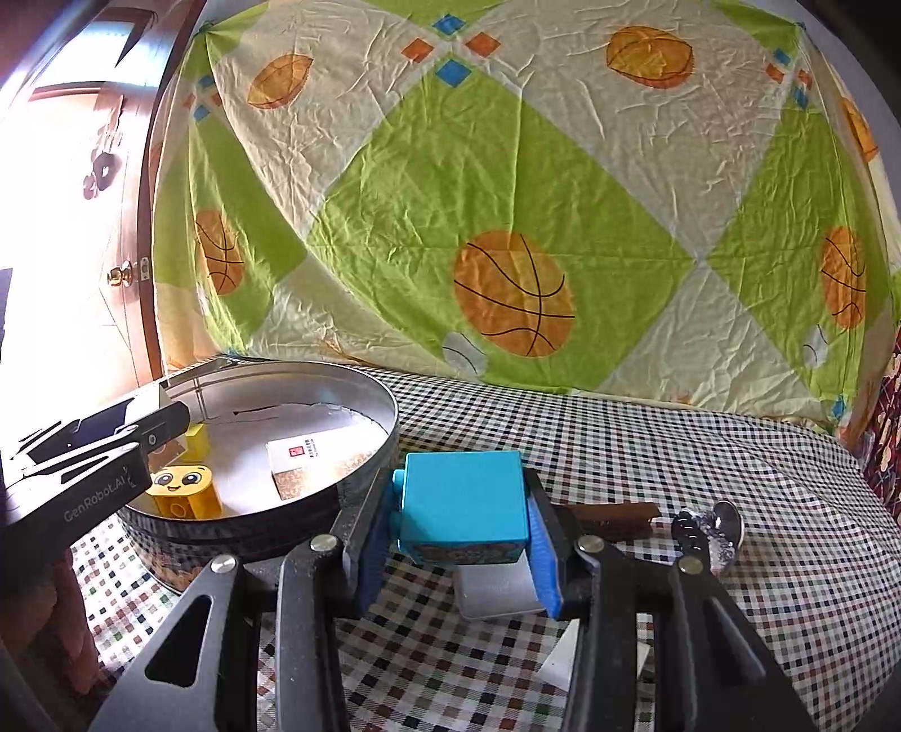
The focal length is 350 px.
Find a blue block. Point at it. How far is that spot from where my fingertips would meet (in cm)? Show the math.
Where the fingertips would meet: at (457, 483), depth ≈ 12.9 cm
Blue block: at (461, 501), depth ≈ 9.8 cm
Ahead = object depth - fingertip depth = 9.8 - 12.9 = -3.1 cm
Right of the fingertips ≈ 0.1 cm
Down from the fingertips ≈ -0.3 cm
Total distance = √(ahead² + right² + down²) = √((-3.1)² + 0.1² + (-0.3)²) = 3.1 cm
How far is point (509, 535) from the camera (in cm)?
8.9
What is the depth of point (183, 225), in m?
0.481
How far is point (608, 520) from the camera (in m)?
0.208
